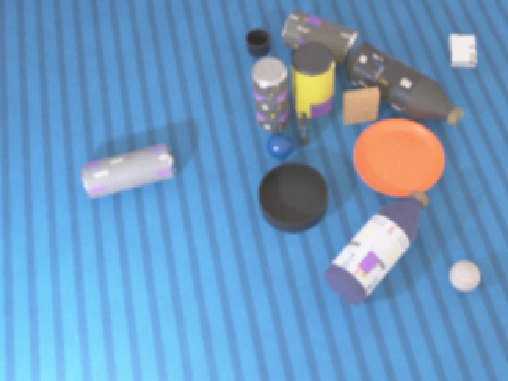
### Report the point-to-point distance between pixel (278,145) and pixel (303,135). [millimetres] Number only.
45

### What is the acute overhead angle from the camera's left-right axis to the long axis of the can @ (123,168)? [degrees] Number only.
15

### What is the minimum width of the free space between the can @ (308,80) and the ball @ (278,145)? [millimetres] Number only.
54

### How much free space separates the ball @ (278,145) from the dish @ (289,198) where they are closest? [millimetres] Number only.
17

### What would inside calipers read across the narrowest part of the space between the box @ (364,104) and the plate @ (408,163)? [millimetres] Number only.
15

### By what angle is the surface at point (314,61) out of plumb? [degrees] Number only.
90

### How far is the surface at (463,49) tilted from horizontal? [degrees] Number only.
0

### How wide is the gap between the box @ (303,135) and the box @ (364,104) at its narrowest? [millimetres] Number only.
62

